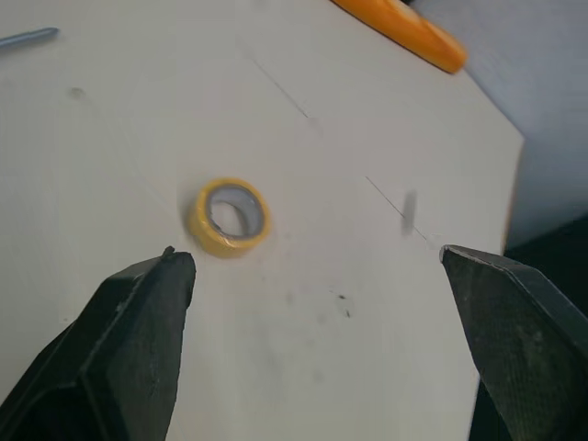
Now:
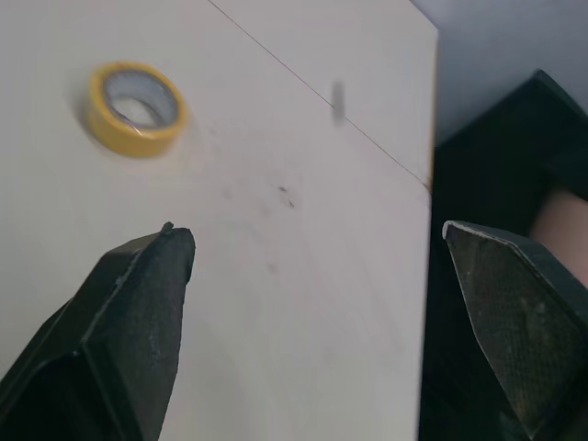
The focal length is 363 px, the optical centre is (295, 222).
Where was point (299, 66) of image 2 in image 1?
[377, 174]
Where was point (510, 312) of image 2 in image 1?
on the gripper
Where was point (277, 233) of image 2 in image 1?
[329, 343]
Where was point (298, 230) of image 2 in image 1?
[348, 341]
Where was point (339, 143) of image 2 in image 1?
[403, 253]
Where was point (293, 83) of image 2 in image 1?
[369, 190]
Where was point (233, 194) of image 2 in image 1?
[296, 299]
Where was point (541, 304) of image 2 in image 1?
on the gripper
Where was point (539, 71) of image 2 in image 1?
out of view
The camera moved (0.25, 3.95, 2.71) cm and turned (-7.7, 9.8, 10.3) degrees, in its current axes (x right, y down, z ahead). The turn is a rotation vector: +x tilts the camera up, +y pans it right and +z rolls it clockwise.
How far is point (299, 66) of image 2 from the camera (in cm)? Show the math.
Same point in image 1: (377, 174)
Lens distortion: small
Without the rotation = (377, 174) rotated by (7.7, -9.8, -10.3) degrees = (301, 116)
Disparity in y = 116 − 66 = 50 px
Pixels from centre = 116 − 222 = -106 px
Depth = (focal length × move down − pixels from centre × move ahead) ÷ disparity = (363 × 3.95 − (-106) × 2.71) ÷ 50 = (1433.85 − (-287.26)) ÷ 50 = 1721.11 ÷ 50 = 34.4 cm
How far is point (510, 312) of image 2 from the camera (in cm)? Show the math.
Same point in image 1: it moves with the camera, so can't triangulate
Estimated depth ≈ 7.2 cm
